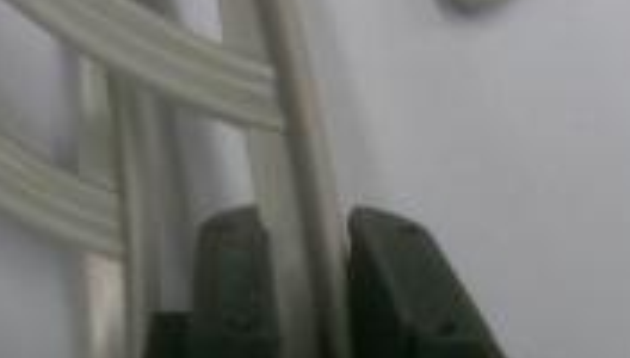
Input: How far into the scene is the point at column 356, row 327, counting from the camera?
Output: 8.7 centimetres
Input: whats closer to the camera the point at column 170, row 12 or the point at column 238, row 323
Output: the point at column 238, row 323
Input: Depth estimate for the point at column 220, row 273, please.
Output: 8.1 centimetres
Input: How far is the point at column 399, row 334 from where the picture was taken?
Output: 7.3 centimetres
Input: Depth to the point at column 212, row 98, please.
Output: 8.7 centimetres
